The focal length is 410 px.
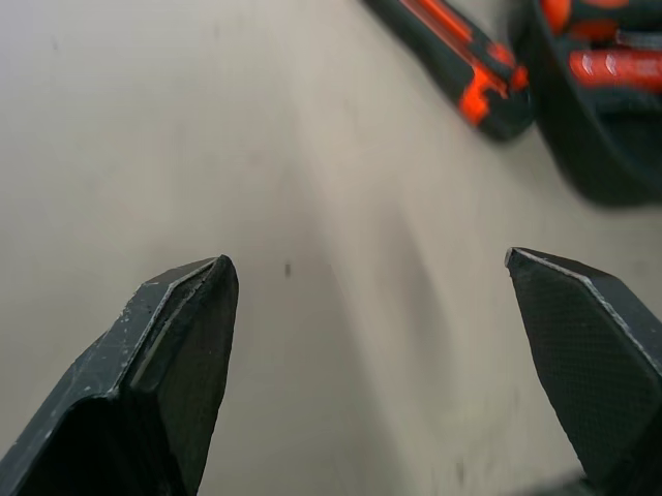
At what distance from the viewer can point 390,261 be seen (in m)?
0.16

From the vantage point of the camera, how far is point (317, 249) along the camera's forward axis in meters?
0.15

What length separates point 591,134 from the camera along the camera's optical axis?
179mm

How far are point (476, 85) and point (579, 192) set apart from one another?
6.8cm

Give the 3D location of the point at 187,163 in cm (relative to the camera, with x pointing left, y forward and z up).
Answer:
(5.4, 15.5, 3.2)

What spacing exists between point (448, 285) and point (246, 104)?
0.360 feet

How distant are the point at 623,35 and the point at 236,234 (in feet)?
0.71

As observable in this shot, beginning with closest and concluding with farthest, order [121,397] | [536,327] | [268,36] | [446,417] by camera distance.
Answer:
[121,397], [536,327], [446,417], [268,36]

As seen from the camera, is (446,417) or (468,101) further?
(468,101)

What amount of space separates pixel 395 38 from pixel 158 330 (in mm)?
187

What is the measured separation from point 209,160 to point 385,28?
4.44 inches

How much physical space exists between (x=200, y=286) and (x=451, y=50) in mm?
177

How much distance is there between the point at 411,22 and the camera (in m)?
0.20

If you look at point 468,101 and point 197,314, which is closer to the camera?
point 197,314

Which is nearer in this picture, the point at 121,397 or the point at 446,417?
the point at 121,397

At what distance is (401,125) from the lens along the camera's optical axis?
0.592ft

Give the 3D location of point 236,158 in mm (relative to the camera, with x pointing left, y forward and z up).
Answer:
(37, 160, 35)

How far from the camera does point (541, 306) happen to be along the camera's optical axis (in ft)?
0.28

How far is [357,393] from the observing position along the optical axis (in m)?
0.14

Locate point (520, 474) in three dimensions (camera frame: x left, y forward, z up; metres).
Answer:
(-0.067, 0.141, -0.080)

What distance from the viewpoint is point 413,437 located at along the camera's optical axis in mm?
139

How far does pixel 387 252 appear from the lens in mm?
159

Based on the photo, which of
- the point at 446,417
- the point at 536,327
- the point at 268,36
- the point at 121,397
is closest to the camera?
the point at 121,397
